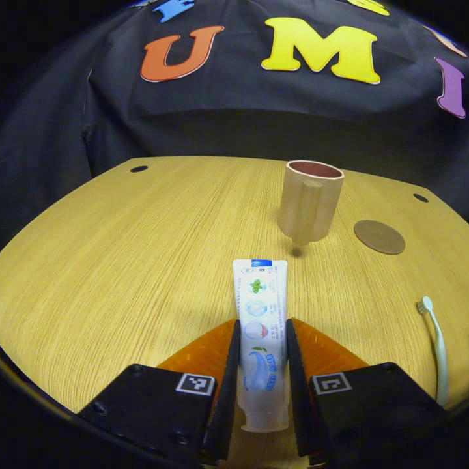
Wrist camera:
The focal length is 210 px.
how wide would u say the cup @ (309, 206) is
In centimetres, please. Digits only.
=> 6.5
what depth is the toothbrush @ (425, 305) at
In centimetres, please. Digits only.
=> 16.4
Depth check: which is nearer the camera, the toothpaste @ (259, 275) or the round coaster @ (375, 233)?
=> toothpaste
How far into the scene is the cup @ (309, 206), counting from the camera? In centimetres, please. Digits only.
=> 19.4
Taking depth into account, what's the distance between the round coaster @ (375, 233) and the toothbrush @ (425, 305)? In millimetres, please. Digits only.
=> 152
